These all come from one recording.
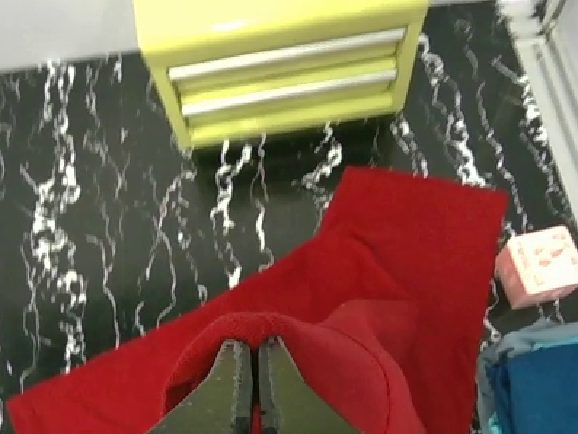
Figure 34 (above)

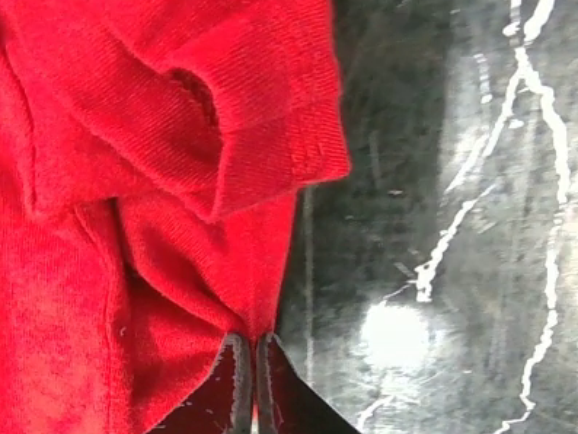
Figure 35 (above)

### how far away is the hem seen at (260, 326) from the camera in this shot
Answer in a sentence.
The depth is 0.138 metres.

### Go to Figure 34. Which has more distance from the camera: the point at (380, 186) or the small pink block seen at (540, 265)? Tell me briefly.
Looks like the point at (380, 186).

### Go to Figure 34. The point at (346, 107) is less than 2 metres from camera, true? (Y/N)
Y.

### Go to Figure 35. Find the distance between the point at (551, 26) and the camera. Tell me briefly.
Roughly 0.116 metres from the viewpoint.

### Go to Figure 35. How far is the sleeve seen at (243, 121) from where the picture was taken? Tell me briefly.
0.113 metres, roughly.

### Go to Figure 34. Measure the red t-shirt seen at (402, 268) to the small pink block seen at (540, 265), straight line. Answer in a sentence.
My estimate is 0.137 metres.

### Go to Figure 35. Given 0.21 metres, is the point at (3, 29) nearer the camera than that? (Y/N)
Y.

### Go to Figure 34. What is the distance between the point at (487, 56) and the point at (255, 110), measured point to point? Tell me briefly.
Approximately 0.307 metres.

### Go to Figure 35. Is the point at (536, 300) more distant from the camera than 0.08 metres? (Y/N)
Y.

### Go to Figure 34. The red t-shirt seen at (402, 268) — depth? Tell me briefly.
Depth: 0.626 metres.

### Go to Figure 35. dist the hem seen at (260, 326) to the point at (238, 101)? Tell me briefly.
approx 0.056 metres

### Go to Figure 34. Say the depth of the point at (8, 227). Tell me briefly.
Estimated at 0.671 metres.

